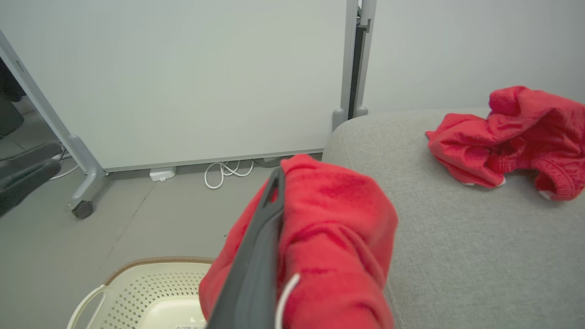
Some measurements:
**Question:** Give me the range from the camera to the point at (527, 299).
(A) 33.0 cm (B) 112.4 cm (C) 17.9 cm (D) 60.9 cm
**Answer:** C

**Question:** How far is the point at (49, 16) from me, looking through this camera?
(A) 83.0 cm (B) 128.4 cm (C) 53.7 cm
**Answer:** C

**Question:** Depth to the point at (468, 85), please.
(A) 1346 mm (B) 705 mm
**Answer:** B

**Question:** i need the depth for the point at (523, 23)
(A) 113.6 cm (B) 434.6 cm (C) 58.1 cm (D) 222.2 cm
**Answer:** C

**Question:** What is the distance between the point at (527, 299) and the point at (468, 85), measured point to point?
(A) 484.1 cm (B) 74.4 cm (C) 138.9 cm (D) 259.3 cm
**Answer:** B

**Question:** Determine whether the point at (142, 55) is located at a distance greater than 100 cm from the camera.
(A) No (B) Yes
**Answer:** A

